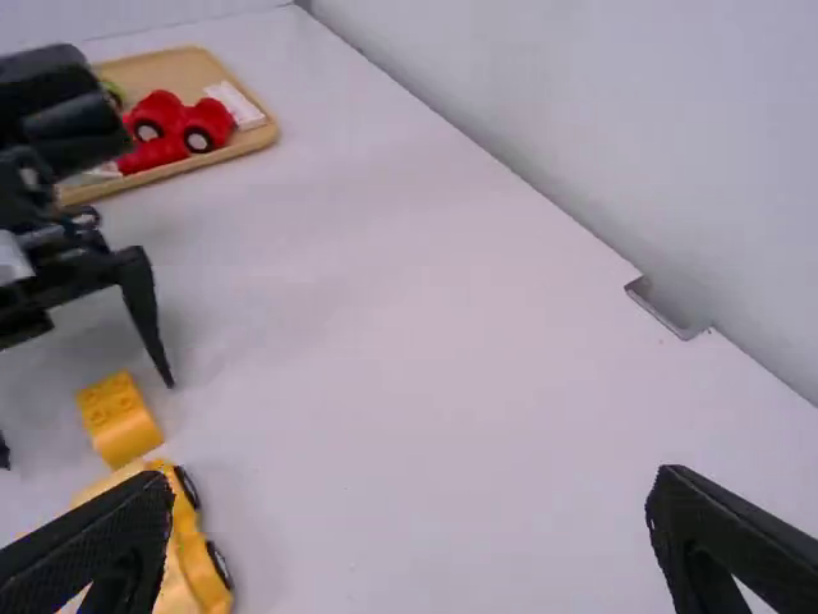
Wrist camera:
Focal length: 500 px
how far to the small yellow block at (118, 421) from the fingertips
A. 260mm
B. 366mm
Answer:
A
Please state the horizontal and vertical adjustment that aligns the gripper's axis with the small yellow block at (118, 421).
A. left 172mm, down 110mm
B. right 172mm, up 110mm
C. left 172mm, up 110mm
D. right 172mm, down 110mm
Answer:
A
